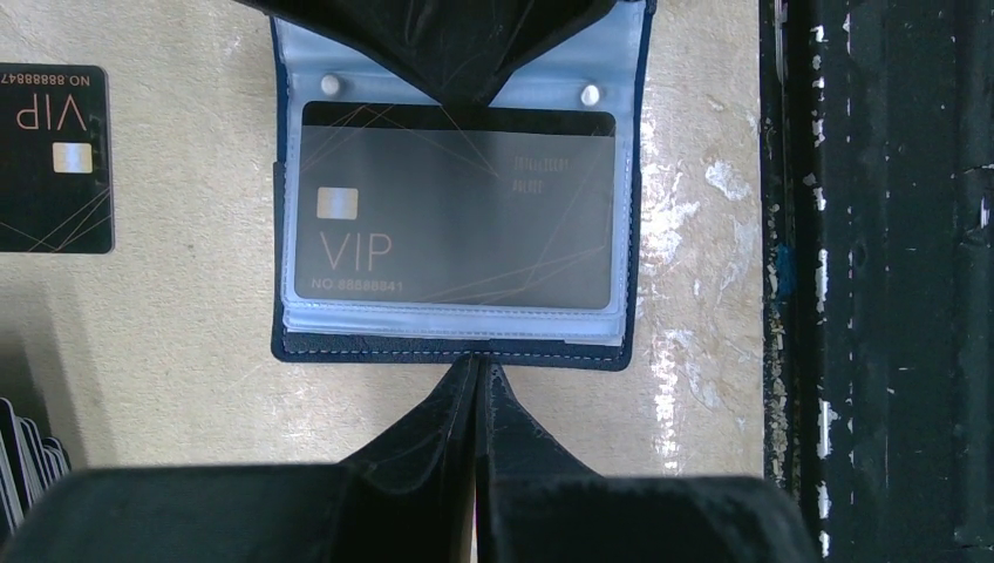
> Which is closer to the gripper's jaws: the card holder located at x=519, y=149, or the black VIP card located at x=56, y=210?
The card holder
> how much do we shift the wrist sideways to center the fingers on the black credit card located at x=457, y=199
5mm left
> would 10mm of forward travel leave the gripper short of the black credit card located at x=457, y=199
Yes
